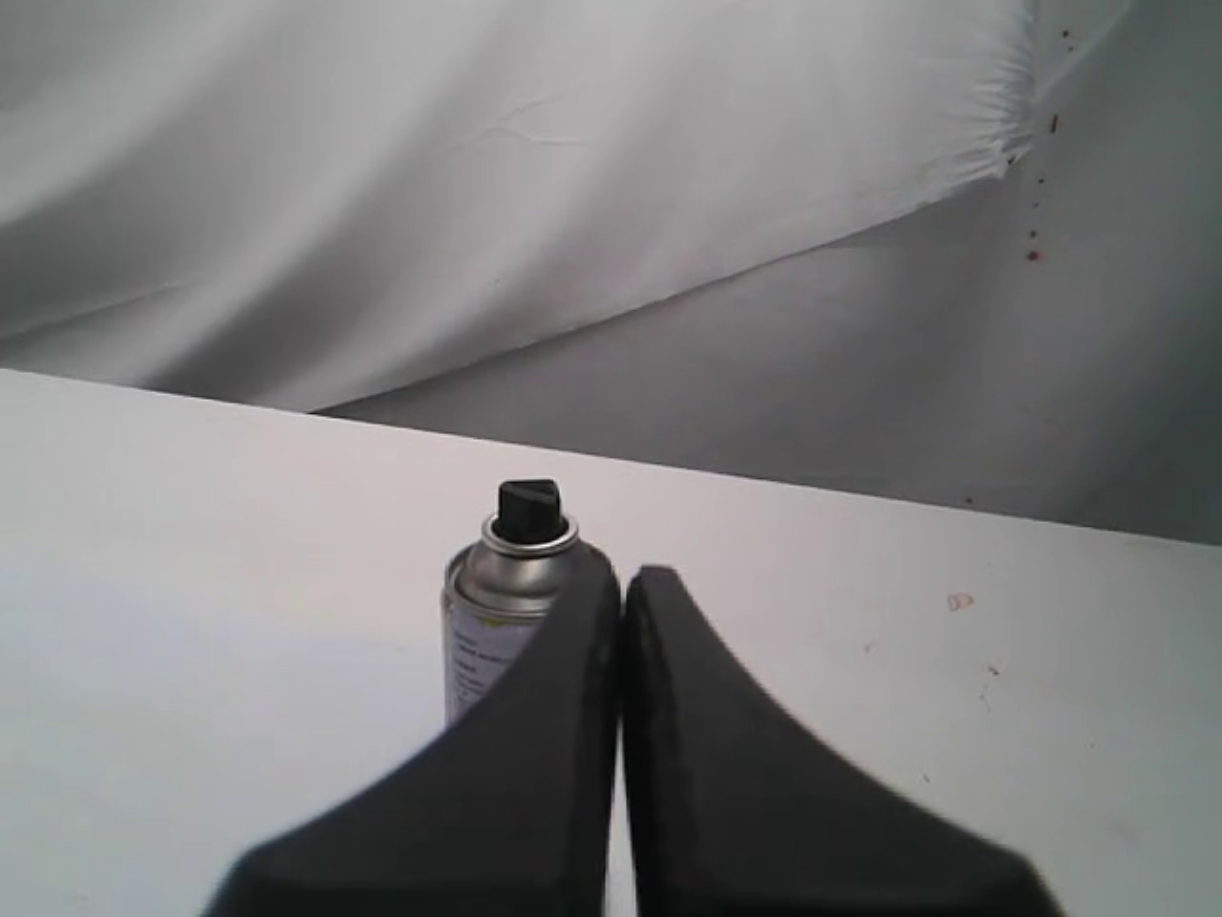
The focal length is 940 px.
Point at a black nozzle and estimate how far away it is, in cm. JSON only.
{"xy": [527, 507], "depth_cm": 31.0}
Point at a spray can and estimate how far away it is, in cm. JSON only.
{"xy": [503, 581], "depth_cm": 28.7}
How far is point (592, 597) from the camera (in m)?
0.106
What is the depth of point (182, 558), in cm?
57.2
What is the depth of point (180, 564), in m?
0.564
